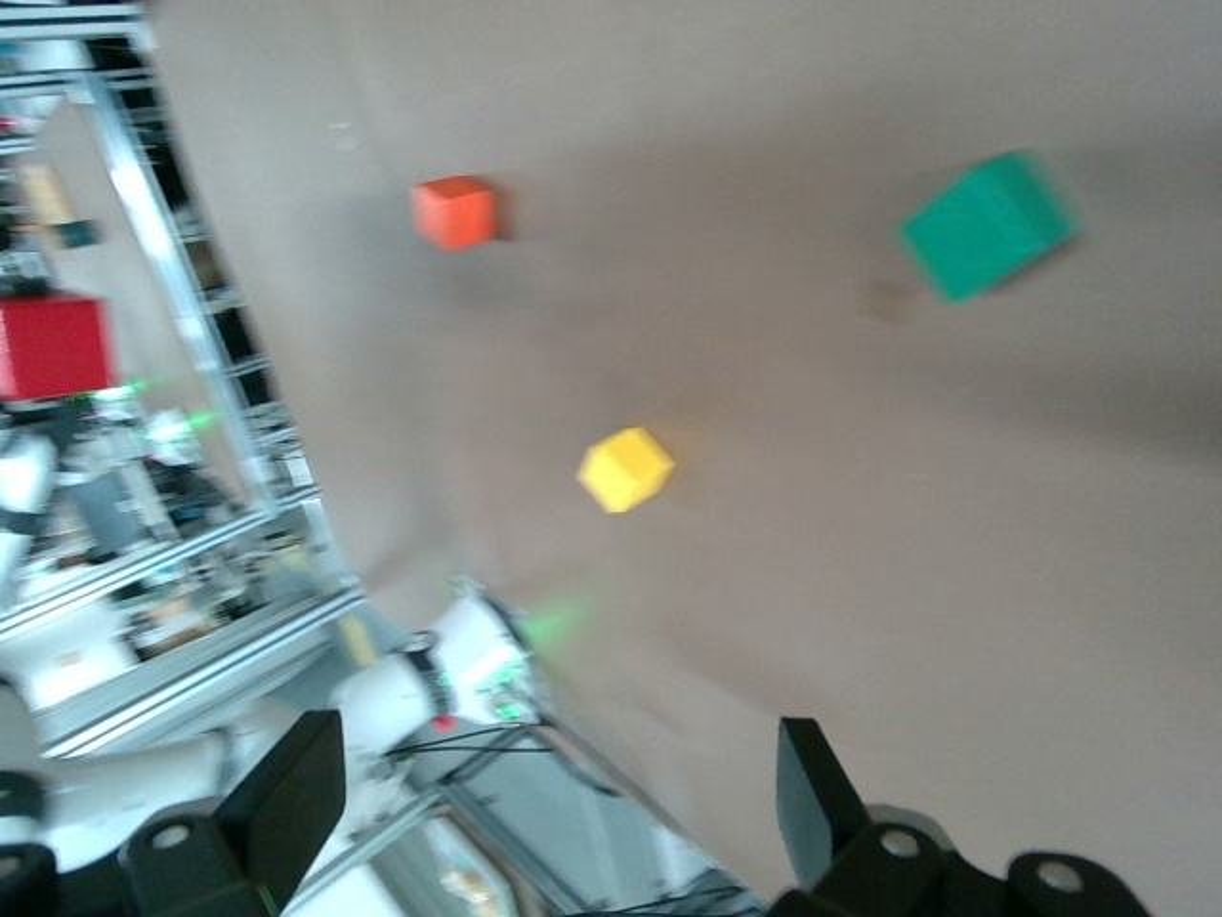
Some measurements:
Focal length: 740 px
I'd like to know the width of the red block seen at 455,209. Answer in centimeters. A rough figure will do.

I'd put it at 8cm.

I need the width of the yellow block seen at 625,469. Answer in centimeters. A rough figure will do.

I'd estimate 8cm.

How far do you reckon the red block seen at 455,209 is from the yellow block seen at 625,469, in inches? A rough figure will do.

Roughly 11in in a straight line.

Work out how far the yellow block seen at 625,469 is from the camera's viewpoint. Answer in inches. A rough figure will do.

It's about 26in away.

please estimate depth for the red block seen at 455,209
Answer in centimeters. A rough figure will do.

Roughly 69cm from the viewpoint.

